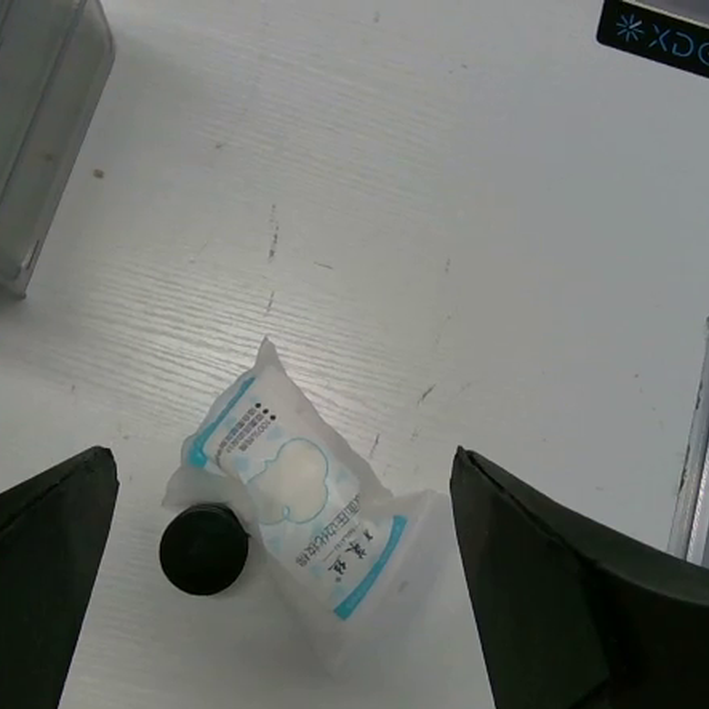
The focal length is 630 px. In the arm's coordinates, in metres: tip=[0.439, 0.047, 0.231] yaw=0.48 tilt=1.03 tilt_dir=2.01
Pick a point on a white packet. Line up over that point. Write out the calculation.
White packet: pixel (352, 552)
Spot straight below the gripper: (272, 473)
Error right in the image ~ 0.041 m
Error up in the image ~ -0.039 m
Image right, in the arm's axes = (cos(yaw), sin(yaw)) = (cos(0.48), sin(0.48)) = (0.887, 0.462)
Image up, in the arm's axes = (-sin(yaw), cos(yaw)) = (-0.462, 0.887)
Move = error right * image right + error up * image up = 0.041 * (0.887, 0.462) + (-0.039) * (-0.462, 0.887) = (0.054, -0.016) m
New position = tip + move = (0.439, 0.047) + (0.054, -0.016) = (0.493, 0.031) m
Distance to move = sqrt(0.054**2 + (-0.016)**2) = 0.056 m
Lined up to begin with (within 0.02 m)? 0.056 >= 0.02, so no
